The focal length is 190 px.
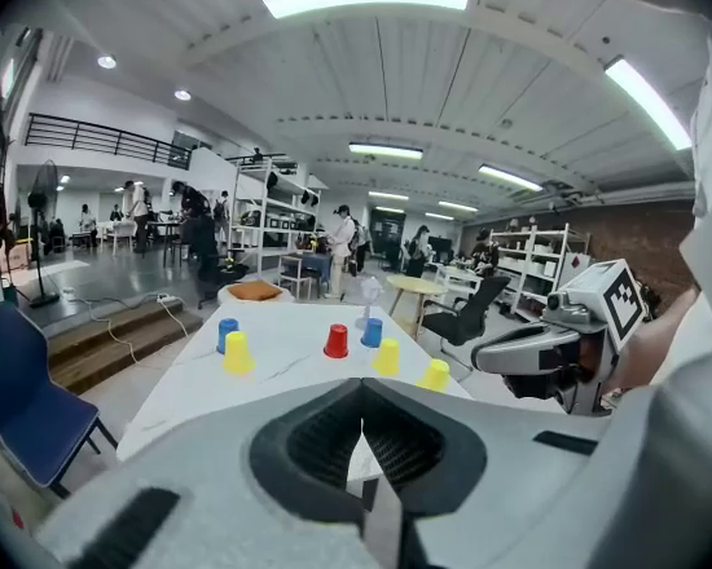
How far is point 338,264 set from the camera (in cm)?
311.6

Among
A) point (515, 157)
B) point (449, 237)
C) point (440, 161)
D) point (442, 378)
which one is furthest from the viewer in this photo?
point (449, 237)

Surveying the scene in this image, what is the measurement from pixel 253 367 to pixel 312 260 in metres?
2.68

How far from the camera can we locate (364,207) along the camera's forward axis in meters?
5.72

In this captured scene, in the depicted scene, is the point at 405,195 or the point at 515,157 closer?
the point at 515,157

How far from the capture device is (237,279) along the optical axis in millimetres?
2434

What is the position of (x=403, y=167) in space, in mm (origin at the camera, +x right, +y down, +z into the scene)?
(1122, -2800, 4179)

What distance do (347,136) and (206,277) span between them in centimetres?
332.2

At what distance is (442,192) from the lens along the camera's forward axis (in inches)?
205.77

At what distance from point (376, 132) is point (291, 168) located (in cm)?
550.4

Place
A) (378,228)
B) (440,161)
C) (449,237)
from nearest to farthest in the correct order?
1. (440,161)
2. (449,237)
3. (378,228)

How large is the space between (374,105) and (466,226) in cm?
441.3

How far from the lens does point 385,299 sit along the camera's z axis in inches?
140.10

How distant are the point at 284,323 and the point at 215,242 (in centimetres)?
239.6

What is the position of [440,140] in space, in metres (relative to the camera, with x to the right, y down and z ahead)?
(1.288, -2.205, 2.435)

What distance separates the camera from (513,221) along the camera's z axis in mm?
4006

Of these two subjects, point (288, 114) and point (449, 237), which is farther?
point (449, 237)

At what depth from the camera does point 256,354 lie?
1.502 feet

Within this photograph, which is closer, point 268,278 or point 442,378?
point 442,378

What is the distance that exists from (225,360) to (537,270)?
15.635ft

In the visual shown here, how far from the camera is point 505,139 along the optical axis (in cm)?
202.3

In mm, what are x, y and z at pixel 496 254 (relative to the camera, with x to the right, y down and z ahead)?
(2253, -487, 2721)

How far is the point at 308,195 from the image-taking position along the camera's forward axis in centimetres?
350.1
